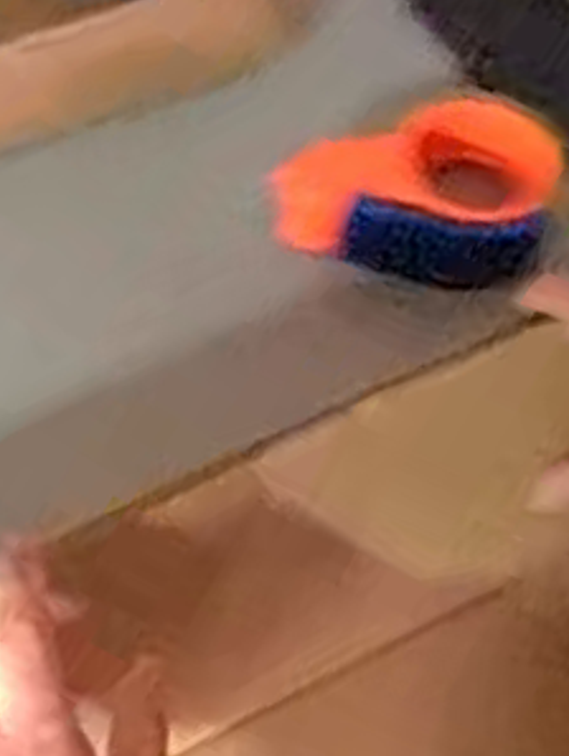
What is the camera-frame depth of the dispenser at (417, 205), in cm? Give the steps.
Opposite edges: (270, 188), (559, 188)
Real span across the line of sight: about 15.2 cm
Span in the image = 559 - 270 = 289 px
Focal length: about 1460 px
Distance = focal length * real span / span in the image = 1460 * 15.2 / 289 = 76.8 cm
